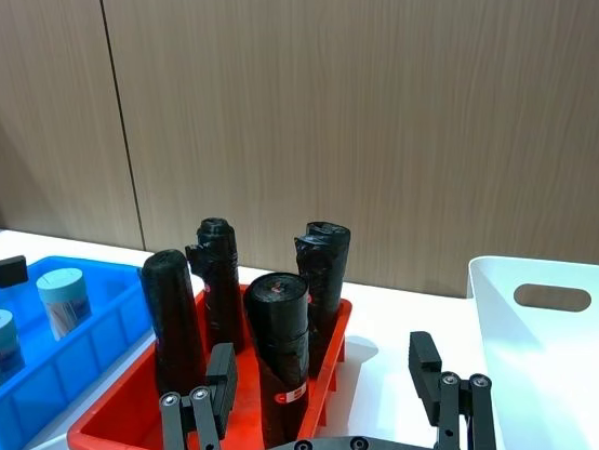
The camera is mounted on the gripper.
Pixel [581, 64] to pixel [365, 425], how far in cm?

45.2 centimeters

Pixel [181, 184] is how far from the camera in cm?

70.1 centimeters

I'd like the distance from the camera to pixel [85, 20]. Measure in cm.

64.7 centimeters

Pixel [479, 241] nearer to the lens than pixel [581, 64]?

no

